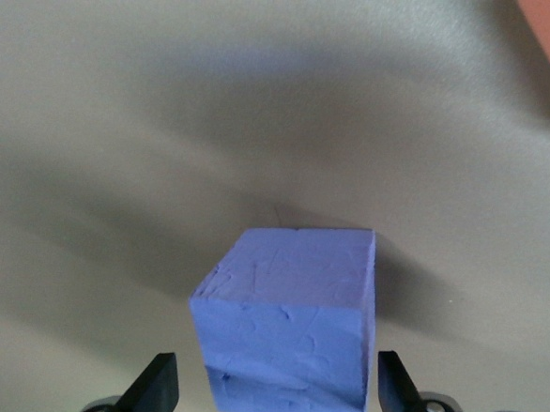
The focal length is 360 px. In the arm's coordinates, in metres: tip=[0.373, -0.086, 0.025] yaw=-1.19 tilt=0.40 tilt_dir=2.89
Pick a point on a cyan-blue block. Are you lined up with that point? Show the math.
Cyan-blue block: at (284, 309)
Going straight down, the gripper lands at: (278, 358)
Gap right in the image ≈ 0.010 m
Gap up in the image ≈ 0.048 m
Image right, in the arm's axes = (cos(yaw), sin(yaw)) = (cos(-1.19), sin(-1.19)) = (0.372, -0.928)
Image up, in the arm's axes = (-sin(yaw), cos(yaw)) = (0.928, 0.372)
Move = gap right × image right + gap up × image up = 0.010 × (0.372, -0.928) + 0.048 × (0.928, 0.372) = (0.048, 0.009) m
Goal = tip + move = (0.373, -0.086) + (0.048, 0.009) = (0.421, -0.077) m
Distance to move = √(0.048² + 0.009²) = 0.049 m
Lined up (within 0.02 m)? 0.049 ≥ 0.02, so no
